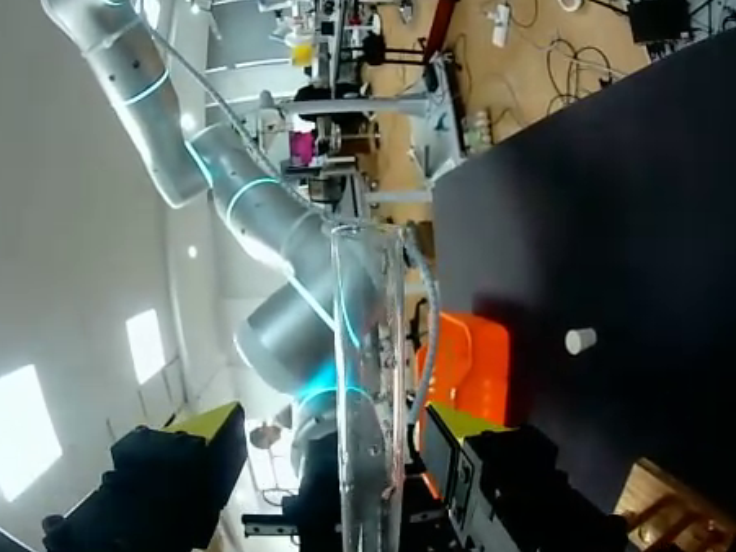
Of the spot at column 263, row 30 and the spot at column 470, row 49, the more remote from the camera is the spot at column 263, row 30.
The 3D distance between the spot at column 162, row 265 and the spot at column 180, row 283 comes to 0.36 m.
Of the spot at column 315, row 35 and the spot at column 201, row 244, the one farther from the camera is the spot at column 201, row 244.
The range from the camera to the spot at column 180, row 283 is 3.56 m.
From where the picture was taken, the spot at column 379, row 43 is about 3.20 m away.
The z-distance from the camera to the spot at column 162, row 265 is 3.27 m.
